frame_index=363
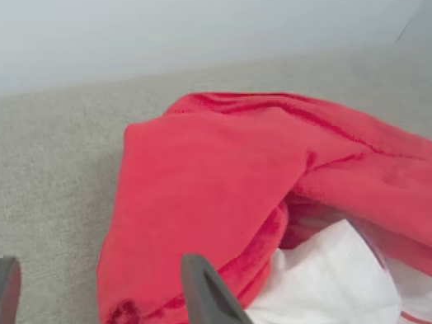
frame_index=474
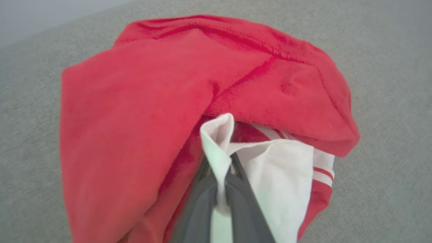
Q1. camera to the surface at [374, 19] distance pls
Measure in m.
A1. 0.253 metres or so.

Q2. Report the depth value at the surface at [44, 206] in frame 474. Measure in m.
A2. That's 0.144 metres.

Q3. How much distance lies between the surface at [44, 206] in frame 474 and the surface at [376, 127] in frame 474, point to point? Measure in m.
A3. They're about 0.322 metres apart.

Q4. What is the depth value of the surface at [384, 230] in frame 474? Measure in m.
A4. Maybe 0.168 metres.

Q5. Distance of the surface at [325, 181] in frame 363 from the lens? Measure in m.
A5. Close to 0.205 metres.

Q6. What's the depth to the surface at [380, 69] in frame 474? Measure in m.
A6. 0.221 metres.

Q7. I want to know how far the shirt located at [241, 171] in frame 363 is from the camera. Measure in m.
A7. 0.194 metres or so.

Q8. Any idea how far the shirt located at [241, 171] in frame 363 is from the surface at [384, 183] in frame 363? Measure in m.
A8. Roughly 0.072 metres.

